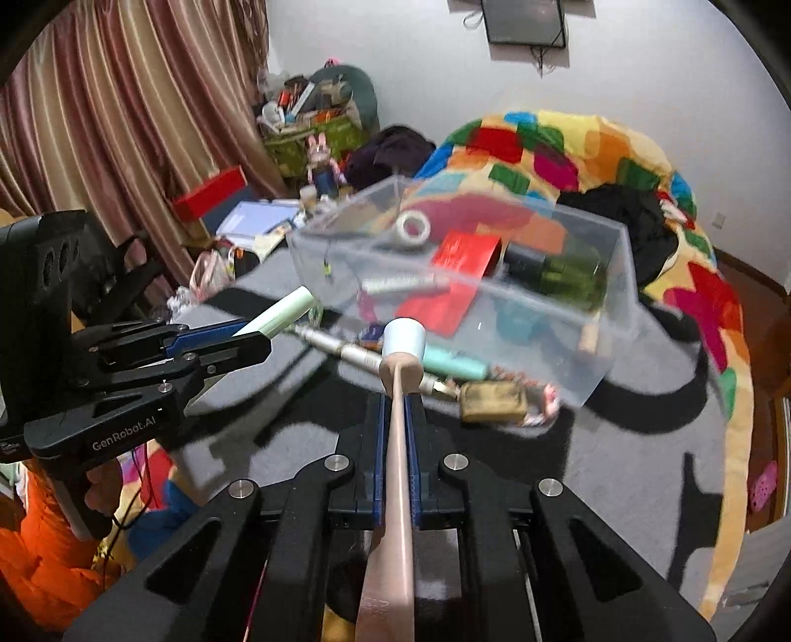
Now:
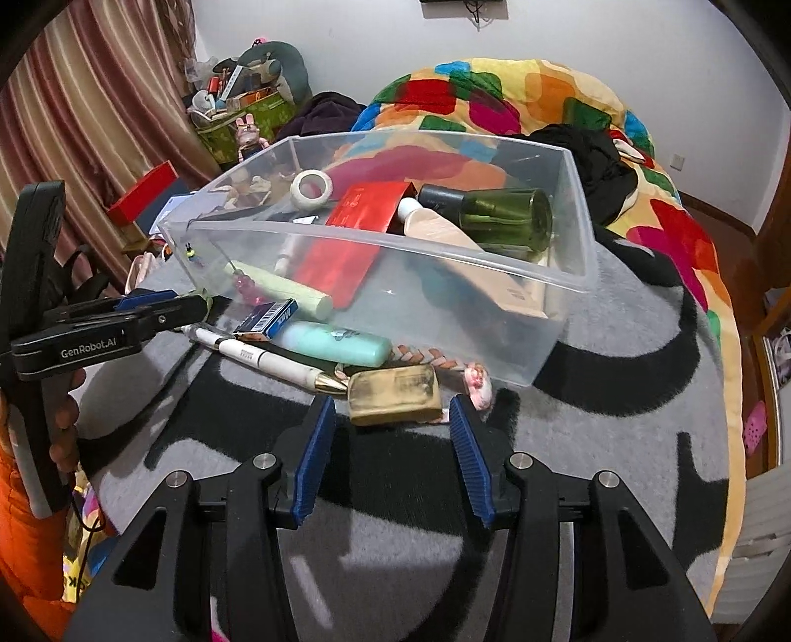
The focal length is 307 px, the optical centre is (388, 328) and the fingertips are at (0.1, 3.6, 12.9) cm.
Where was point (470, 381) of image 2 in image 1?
[547, 397]
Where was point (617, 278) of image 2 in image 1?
[651, 333]
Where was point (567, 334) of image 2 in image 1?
[610, 372]
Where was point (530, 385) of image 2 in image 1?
[581, 406]
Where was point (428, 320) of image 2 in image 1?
[512, 351]
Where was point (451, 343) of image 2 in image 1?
[532, 370]
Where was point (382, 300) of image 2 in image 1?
[478, 331]
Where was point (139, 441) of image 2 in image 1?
[247, 422]
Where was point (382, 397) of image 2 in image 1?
[487, 402]
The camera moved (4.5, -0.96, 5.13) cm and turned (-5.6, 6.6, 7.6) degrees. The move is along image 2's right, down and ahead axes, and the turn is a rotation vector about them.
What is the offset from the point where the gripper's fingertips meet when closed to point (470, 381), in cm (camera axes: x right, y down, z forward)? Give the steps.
In image 1: (547, 397)
Lens distortion: too large to triangulate
Depth by eye ≈ 12.4 cm
Right of the camera ≈ 3.4 cm
Down from the camera ≈ 2.3 cm
Offset = (right, down, depth) − fingertips = (3.4, 2.3, 12.4) − (0.1, 3.6, 12.9) = (3.3, -1.3, -0.5) cm
Would the fingertips close on that exact spot? maybe
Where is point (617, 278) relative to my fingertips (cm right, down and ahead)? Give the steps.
In image 1: (651, 333)
Lens distortion: too large to triangulate
Depth by eye ≈ 16.4 cm
Right of the camera ≈ 15.7 cm
Down from the camera ≈ -3.4 cm
Offset = (right, down, depth) − fingertips = (15.7, -3.4, 16.4) − (0.1, 3.6, 12.9) = (15.6, -7.0, 3.5) cm
Would the fingertips close on that exact spot? no
